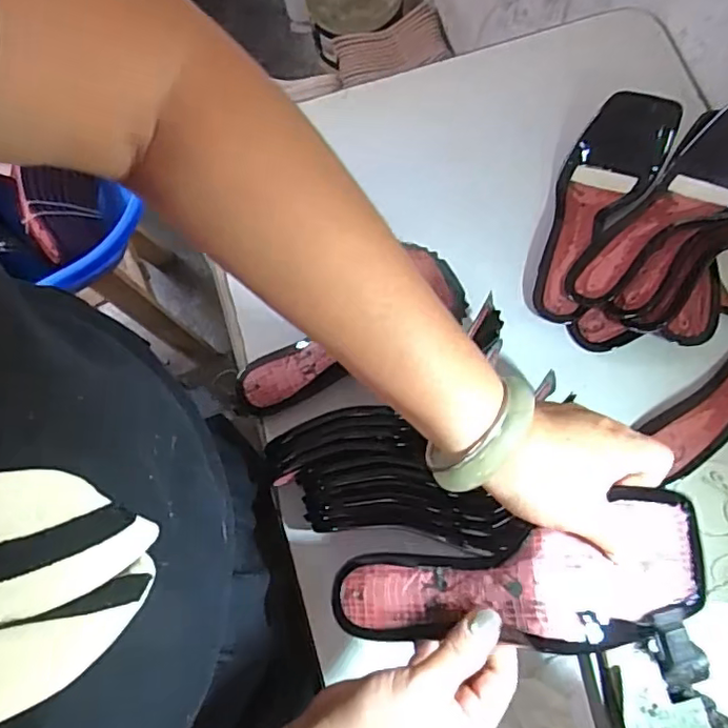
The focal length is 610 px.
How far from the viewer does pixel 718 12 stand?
0.576 metres

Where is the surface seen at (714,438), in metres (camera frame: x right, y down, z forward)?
(0.299, 0.063, 0.515)

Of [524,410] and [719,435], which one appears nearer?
[524,410]

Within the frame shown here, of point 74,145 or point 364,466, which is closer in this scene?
point 74,145

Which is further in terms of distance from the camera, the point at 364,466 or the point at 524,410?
the point at 364,466

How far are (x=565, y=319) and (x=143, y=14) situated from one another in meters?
0.436

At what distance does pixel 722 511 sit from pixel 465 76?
493 millimetres

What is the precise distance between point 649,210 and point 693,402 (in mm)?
181

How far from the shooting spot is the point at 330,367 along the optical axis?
53.3 centimetres

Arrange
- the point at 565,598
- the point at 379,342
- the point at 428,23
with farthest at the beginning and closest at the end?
the point at 428,23, the point at 565,598, the point at 379,342

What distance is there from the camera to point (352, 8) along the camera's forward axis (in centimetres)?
140.0

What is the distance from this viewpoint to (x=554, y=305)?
557mm

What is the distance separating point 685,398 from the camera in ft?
1.744

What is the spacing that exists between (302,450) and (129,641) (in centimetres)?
25.7

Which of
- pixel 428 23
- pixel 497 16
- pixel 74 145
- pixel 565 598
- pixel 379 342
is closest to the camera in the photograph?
pixel 74 145

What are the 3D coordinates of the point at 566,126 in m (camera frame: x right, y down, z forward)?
(0.208, -0.244, 0.622)

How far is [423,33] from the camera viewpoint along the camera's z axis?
128.9cm

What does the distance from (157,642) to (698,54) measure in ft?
2.329

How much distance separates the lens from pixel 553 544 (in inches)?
13.17

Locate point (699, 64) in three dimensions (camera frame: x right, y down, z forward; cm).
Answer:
(33.8, -30.2, 61.1)

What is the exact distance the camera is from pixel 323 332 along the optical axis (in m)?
0.288

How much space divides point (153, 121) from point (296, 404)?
0.343 metres

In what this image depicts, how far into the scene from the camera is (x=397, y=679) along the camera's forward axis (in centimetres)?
32.1
